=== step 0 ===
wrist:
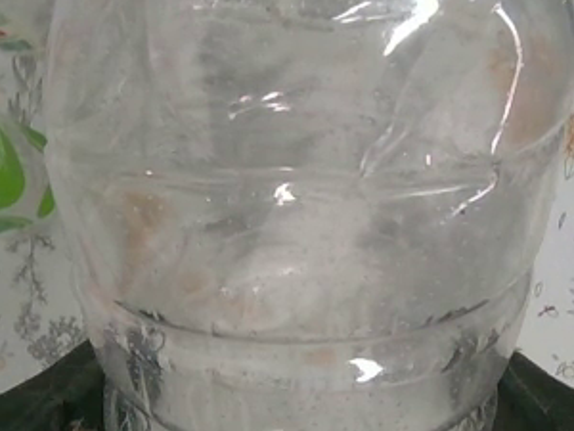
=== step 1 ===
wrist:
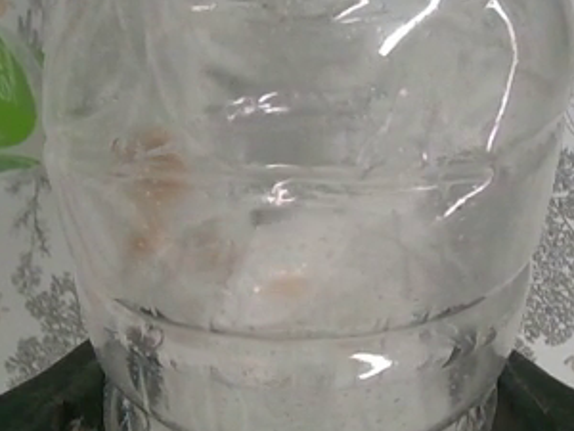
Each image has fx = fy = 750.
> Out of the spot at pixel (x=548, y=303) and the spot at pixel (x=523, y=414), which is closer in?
spot at pixel (x=523, y=414)
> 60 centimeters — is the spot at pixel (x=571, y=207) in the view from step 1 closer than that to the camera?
Yes.
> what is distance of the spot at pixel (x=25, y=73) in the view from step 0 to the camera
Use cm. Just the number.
48.8
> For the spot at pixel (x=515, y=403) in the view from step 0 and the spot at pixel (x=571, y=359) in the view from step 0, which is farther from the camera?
spot at pixel (x=571, y=359) in the view from step 0
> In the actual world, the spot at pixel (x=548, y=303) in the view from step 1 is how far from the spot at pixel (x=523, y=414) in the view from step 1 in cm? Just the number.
24.9
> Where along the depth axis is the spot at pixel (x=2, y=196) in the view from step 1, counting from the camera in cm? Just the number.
40.8
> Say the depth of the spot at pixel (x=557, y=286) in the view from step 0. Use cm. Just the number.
36.8
